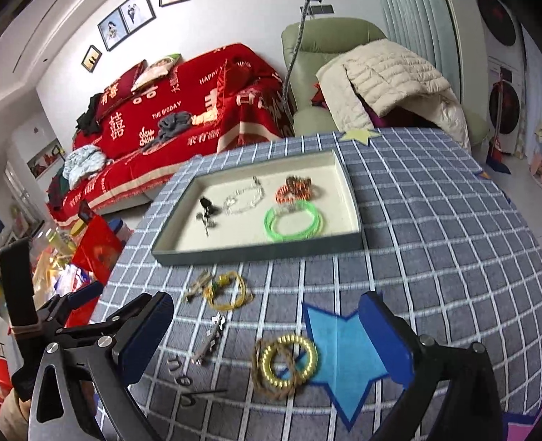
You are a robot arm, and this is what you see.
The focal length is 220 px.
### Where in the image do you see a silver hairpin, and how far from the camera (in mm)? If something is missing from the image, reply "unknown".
x=210, y=339, 206 millimeters

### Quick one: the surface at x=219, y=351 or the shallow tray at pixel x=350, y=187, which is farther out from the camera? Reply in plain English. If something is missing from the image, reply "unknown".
The shallow tray at pixel x=350, y=187 is deeper.

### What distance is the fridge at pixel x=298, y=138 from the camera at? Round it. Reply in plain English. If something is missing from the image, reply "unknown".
unknown

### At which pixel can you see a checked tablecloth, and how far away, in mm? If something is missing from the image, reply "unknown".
x=432, y=245, 222 millimeters

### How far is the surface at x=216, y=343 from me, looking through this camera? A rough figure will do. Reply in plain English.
About 206 millimeters from the camera.

